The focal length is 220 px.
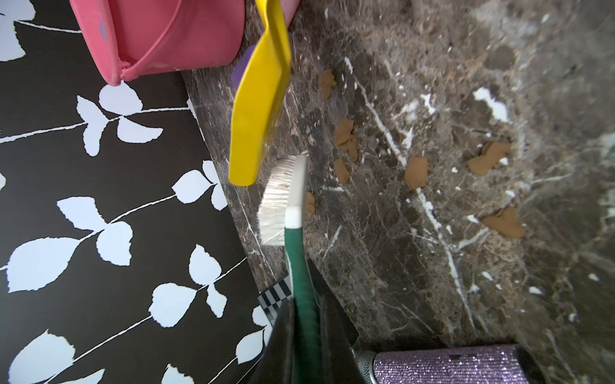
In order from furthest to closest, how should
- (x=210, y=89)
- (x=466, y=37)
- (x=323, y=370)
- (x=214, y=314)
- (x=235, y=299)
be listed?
(x=235, y=299)
(x=214, y=314)
(x=210, y=89)
(x=466, y=37)
(x=323, y=370)

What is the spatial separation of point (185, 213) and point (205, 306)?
0.768 feet

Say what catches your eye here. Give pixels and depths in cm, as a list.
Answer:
- green-handled brush (280,200): 13.4 cm

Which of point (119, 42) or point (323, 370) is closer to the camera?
point (323, 370)

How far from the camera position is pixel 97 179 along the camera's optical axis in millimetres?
459

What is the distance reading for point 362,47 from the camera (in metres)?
0.219

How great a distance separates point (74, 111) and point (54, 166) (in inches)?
4.42

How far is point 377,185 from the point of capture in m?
0.253

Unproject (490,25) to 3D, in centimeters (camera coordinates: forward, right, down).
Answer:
(15.3, 13.4, -10.7)

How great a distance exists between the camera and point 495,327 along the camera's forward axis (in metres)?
0.211

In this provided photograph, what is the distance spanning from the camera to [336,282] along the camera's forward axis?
1.199ft

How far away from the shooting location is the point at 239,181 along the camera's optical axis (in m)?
0.134

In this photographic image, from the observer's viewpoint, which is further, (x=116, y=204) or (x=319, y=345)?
(x=116, y=204)

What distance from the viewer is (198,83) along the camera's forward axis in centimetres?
50.1

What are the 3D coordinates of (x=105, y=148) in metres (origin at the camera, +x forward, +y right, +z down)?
(0.474, -0.431, -0.077)

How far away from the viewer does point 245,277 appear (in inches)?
25.46

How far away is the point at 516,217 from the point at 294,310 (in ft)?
0.642

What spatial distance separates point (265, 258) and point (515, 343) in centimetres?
44.2
